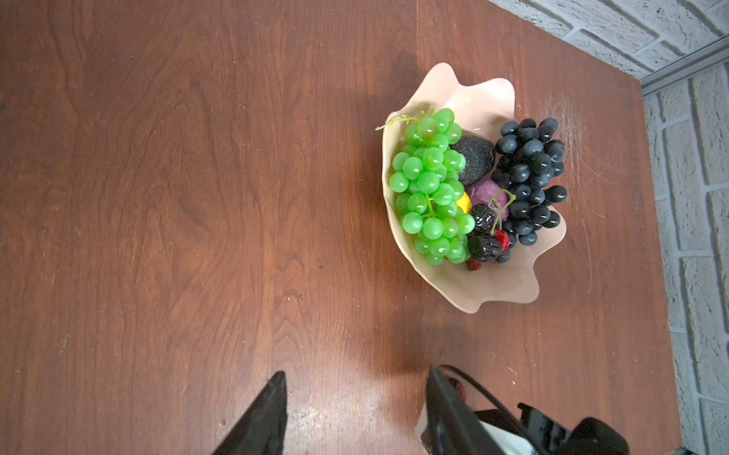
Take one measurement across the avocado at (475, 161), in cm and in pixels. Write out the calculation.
True size ≈ 4.8 cm
Endpoints: (469, 134), (480, 178)
Size in pixels = √((480 - 469)² + (178 - 134)²) = 45 px
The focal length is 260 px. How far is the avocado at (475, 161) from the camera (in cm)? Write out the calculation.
Depth = focal length · true size / size in pixels = 260 · 4.8 / 45 = 27.7 cm
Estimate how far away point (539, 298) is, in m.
0.38
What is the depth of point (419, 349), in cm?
29.4
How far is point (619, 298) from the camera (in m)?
0.45
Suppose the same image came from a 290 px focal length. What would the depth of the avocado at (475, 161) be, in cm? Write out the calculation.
Depth = focal length · true size / size in pixels = 290 · 4.8 / 45 = 30.9 cm
